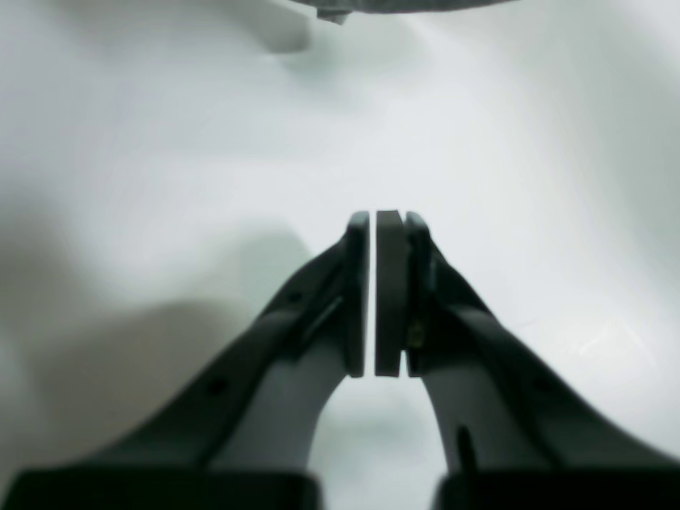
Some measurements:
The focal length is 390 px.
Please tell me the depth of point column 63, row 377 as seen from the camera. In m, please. Looks like 0.139 m.
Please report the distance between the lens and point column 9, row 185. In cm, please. Somewhere near 16.7 cm.
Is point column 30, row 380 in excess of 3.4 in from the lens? Yes
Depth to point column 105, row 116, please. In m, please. It's 0.184 m away.
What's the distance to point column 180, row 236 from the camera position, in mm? Estimated at 162 mm.
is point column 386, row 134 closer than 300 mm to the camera Yes
